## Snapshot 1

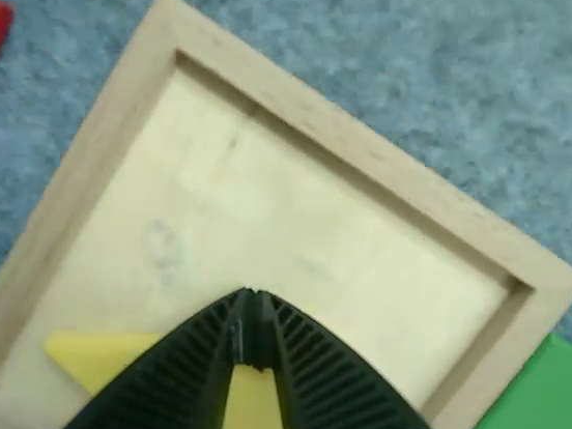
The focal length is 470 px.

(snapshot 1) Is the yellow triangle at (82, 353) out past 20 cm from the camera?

nope

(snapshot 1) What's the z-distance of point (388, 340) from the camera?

~13.8 cm

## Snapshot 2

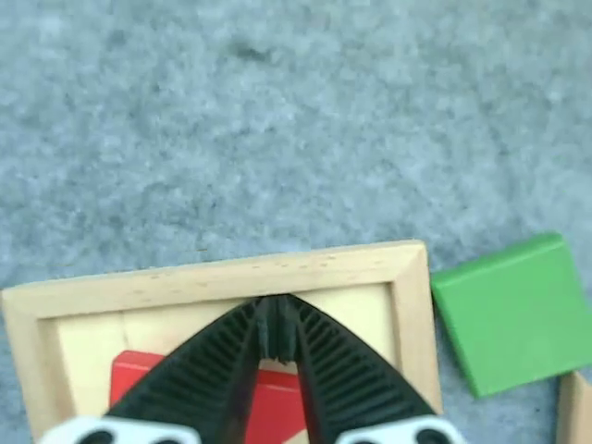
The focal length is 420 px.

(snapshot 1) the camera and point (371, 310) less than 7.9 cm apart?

nope

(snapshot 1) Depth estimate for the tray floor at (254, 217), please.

~13.4 cm

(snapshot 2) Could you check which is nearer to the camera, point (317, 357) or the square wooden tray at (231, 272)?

point (317, 357)

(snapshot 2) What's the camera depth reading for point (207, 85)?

~11.6 cm

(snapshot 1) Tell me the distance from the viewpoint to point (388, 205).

~13.2 cm

